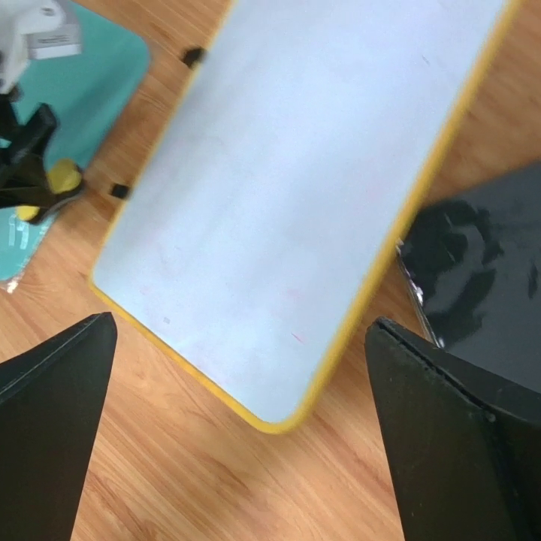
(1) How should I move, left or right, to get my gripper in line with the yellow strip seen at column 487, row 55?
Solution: right
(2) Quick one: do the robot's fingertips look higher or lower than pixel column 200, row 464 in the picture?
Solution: higher
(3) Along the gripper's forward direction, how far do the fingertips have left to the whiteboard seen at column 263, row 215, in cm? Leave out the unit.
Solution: 16.8
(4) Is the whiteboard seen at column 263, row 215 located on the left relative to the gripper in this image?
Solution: no
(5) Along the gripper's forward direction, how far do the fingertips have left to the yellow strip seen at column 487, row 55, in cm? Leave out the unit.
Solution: 18.1
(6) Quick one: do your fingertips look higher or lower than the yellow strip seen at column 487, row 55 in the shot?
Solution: lower
